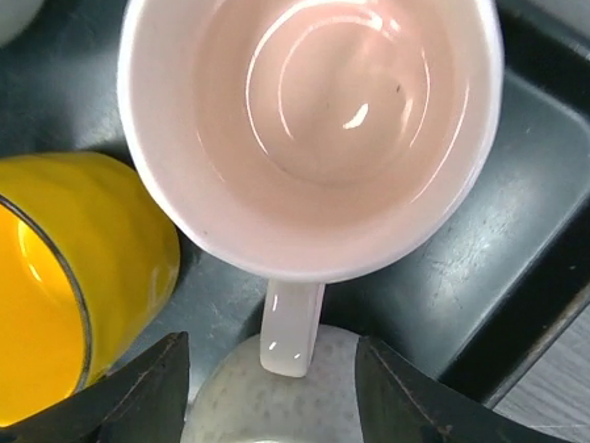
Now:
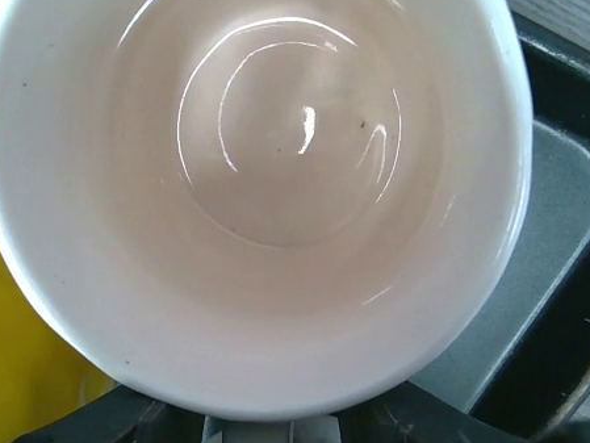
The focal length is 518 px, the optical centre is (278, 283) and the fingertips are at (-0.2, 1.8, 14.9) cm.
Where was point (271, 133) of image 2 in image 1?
[322, 91]
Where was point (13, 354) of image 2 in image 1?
[111, 240]
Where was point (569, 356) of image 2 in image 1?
[553, 297]
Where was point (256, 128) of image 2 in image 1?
[311, 86]
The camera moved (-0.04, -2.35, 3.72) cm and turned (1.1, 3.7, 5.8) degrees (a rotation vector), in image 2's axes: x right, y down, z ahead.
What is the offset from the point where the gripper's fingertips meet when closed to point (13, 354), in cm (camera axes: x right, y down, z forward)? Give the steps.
Match in image 1: (111, 240)
Lens distortion: small
With the camera's turn undone = (111, 240) rotated by (-1.1, -3.7, -5.8) degrees = (70, 268)
Shift in y = 268 - 354 = -86 px
Pixels from centre = 268 - 283 = -15 px
Depth = (focal length * move down - pixels from centre * move ahead) / shift = (518 * (-2.35) - (-15) * 3.72) / (-86) = (-1217.3 - (-55.8)) / (-86) = -1161.5 / (-86) = 13.5 cm
Right of the camera = (x - centre x) * depth / focal length = (13 - 278) * 13.5 / 518 = -6.9 cm
Down from the camera = (y - centre y) * depth / focal length = (354 - 283) * 13.5 / 518 = 1.9 cm
Offset = (right, down, depth) - fingertips = (-6.9, 1.9, 13.5) - (-0.2, 1.8, 14.9) = (-6.7, 0.1, -1.4) cm
Would closing now pinch that exact spot? no
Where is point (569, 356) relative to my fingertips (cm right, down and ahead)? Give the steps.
Match in image 1: (553, 297)
Lens distortion: small
With the camera's turn undone = (553, 297) rotated by (-1.1, -3.7, -5.8) degrees = (512, 281)
Shift in y = 281 - 356 = -75 px
Pixels from centre = 281 - 283 = -2 px
Depth = (focal length * move down - pixels from centre * move ahead) / shift = (518 * (-2.35) - (-2) * 3.72) / (-75) = (-1217.3 - (-7.44)) / (-75) = -1209.86 / (-75) = 16.1 cm
Right of the camera: about 9.2 cm
Down from the camera: about 2.3 cm
Offset = (right, down, depth) - fingertips = (9.2, 2.3, 16.1) - (-0.2, 1.8, 14.9) = (9.4, 0.5, 1.2) cm
Would closing now pinch that exact spot? no
